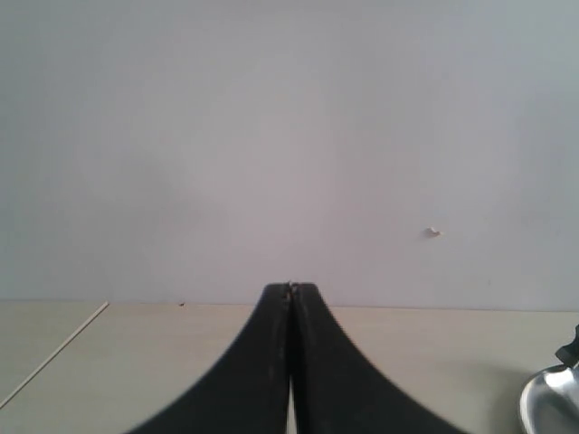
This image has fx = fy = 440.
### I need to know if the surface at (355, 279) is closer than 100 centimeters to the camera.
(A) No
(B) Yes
(B)

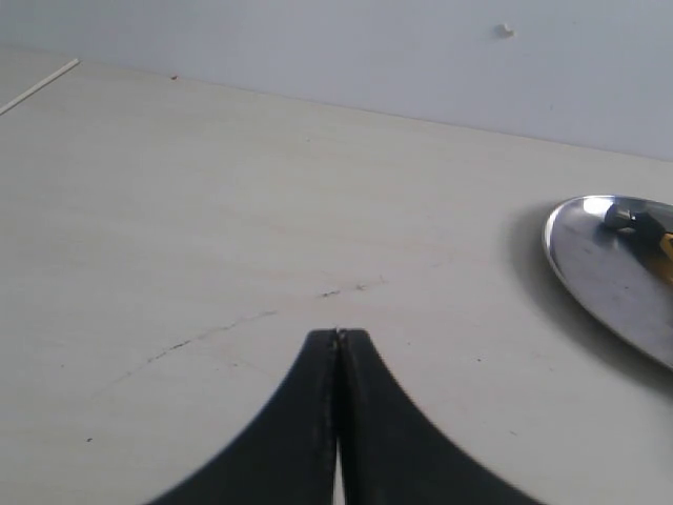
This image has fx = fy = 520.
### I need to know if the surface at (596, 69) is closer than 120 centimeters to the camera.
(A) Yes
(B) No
(A)

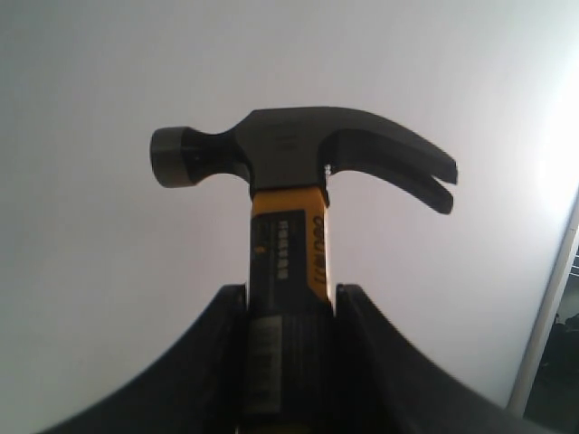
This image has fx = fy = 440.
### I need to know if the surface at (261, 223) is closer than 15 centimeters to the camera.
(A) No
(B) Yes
(B)

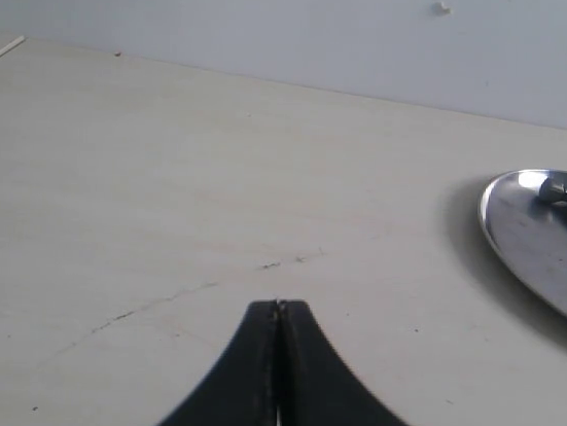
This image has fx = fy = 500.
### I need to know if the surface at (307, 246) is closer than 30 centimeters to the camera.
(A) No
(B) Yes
(A)

